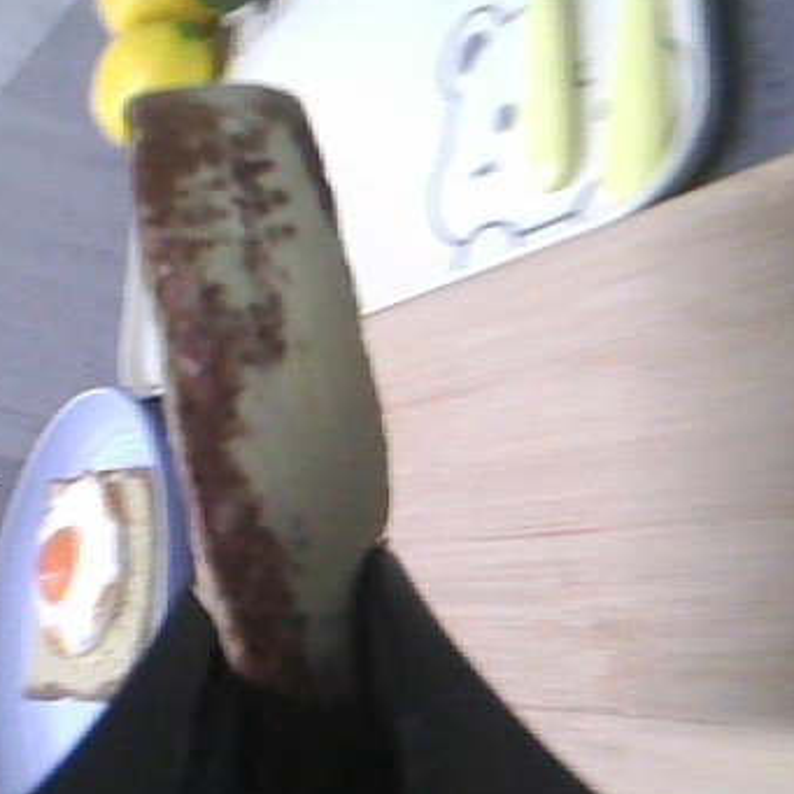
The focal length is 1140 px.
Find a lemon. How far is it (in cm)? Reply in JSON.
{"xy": [159, 54], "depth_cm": 58.7}
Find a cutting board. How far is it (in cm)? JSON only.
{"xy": [713, 485], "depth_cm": 27.1}
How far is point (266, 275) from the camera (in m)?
0.095
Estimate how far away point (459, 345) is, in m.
0.364
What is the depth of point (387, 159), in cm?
45.2
